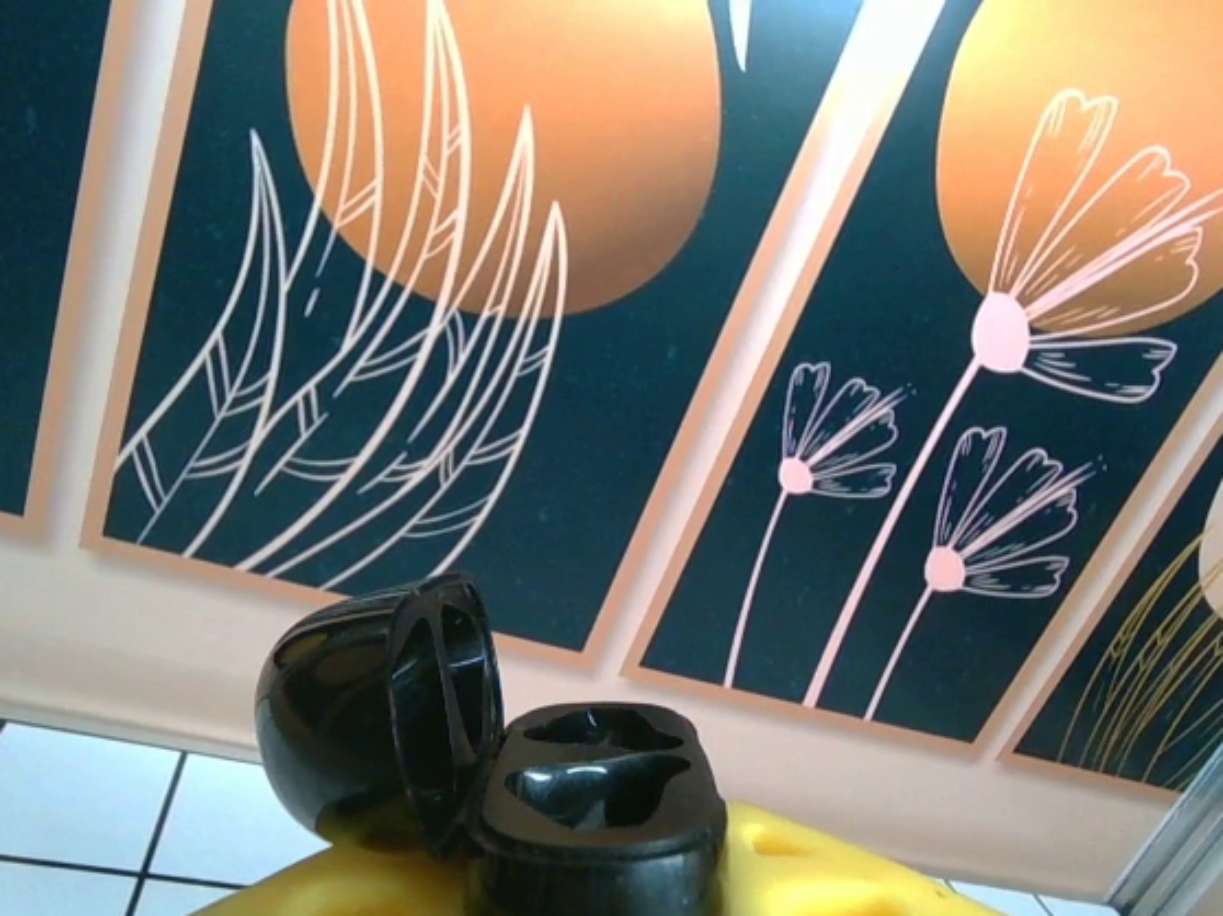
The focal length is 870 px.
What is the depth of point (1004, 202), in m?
0.52
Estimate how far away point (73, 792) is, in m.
0.47
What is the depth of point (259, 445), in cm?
50.2
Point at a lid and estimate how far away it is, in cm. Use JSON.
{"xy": [378, 713], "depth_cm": 6.8}
